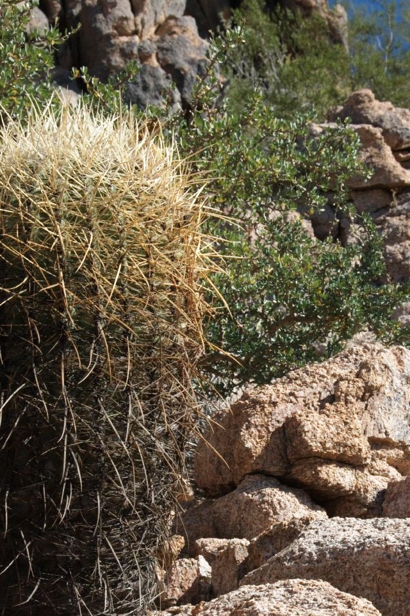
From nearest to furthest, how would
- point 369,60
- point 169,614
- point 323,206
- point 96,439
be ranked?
1. point 96,439
2. point 169,614
3. point 323,206
4. point 369,60

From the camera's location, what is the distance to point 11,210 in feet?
13.3

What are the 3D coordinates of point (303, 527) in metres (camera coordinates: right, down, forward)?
(0.49, 1.09, 5.18)

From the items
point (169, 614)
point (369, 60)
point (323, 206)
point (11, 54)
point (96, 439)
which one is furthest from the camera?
point (369, 60)

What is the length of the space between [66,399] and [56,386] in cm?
9

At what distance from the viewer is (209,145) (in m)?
7.32

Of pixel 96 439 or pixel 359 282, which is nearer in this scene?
pixel 96 439

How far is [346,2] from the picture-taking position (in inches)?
1133

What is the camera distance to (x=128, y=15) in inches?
983

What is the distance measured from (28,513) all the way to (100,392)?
53 centimetres

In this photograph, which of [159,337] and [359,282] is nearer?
[159,337]

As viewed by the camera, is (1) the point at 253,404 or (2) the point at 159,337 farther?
(1) the point at 253,404

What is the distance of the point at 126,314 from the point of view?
4048mm

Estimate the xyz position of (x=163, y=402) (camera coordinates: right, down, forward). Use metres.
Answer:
(-0.16, 0.37, 4.16)

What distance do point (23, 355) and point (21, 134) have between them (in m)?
0.93

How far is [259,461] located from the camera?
576 cm

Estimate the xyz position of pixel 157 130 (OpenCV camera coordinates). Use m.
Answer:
(-0.30, -1.11, 6.91)

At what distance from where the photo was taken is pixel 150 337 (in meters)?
4.12

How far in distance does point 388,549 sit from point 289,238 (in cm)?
356

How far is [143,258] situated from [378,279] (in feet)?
17.1

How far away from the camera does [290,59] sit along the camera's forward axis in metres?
25.2

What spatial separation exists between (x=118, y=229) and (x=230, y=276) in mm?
1769

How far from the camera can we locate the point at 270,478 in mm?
5770
